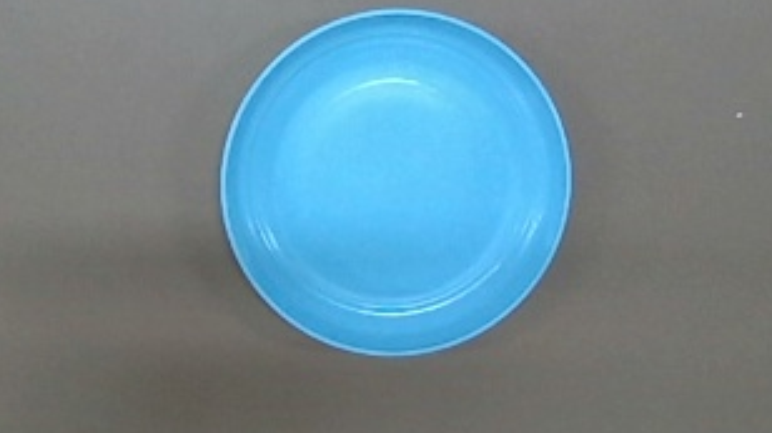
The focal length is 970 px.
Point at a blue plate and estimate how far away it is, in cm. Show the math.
Position in the image: (397, 173)
Edge pixels: (221, 182), (570, 182)
Size in the image = 570 − 221 = 349 px
True size ≈ 19.7 cm
Distance from the camera = focal length × true size / size in the image = 970 × 19.7 / 349 = 54.8 cm
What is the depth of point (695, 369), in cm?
59.1
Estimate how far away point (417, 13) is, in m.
0.534
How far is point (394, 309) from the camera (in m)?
0.569
